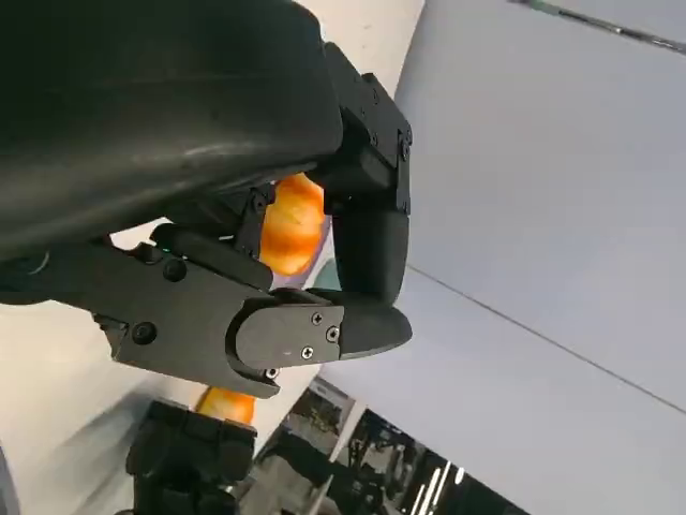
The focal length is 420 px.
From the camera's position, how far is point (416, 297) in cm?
71.7

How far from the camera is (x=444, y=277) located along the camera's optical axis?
67.6 cm

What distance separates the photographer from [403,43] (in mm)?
534

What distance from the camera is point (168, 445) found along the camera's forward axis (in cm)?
30.1

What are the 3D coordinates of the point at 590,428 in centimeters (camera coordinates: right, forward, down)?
(38.1, 66.0, 26.8)

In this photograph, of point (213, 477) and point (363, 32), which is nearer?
point (213, 477)

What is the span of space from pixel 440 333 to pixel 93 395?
55.1 cm

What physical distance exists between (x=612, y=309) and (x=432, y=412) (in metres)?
0.384

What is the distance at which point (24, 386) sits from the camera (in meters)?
0.223

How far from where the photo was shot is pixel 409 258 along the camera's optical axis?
692 mm

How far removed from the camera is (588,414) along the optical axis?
0.651m

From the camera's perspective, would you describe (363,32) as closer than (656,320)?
Yes

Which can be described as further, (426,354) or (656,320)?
(426,354)

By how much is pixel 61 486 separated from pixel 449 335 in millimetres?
565

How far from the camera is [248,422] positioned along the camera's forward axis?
462 mm

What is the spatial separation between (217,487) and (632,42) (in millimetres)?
582

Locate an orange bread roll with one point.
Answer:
[291,224]

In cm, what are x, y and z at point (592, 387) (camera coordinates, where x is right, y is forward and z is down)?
(36.6, 63.0, 19.4)
